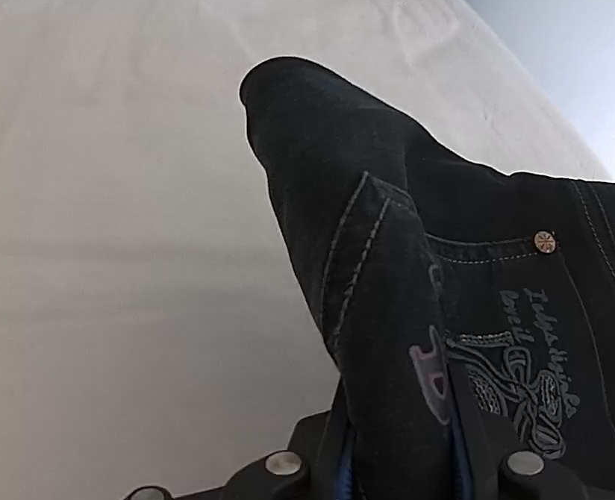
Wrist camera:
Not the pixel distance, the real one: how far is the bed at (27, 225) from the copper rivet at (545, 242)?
~31.9 cm
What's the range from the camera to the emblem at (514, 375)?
~13.1 cm
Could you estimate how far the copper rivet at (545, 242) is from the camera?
~16.1 cm
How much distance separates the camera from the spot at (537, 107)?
~63.2 cm
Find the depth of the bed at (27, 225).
~28.2 cm
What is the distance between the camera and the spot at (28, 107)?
~34.6 cm
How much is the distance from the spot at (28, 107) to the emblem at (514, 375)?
~42.4 cm
